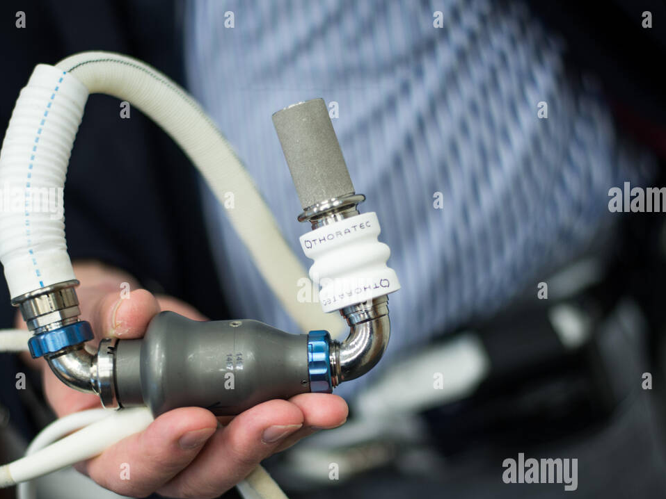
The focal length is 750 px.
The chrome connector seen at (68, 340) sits 29.1 cm from the camera.
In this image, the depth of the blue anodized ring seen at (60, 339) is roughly 29.0 cm.
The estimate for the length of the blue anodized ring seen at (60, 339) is 2.5 cm.
